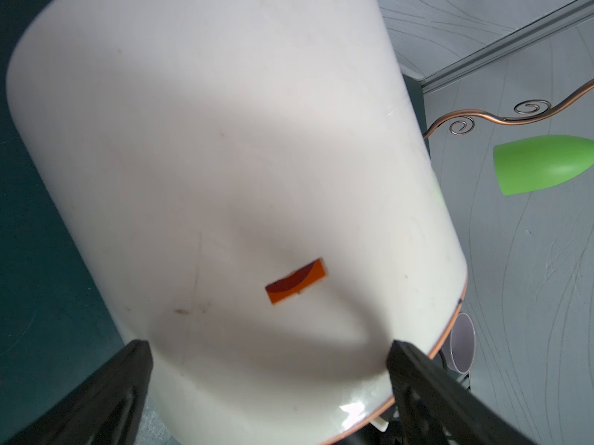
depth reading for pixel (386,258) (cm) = 10
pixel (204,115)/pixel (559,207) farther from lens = pixel (559,207)
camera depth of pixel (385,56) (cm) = 11
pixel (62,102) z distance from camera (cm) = 7
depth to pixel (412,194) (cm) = 11
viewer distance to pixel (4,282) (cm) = 19
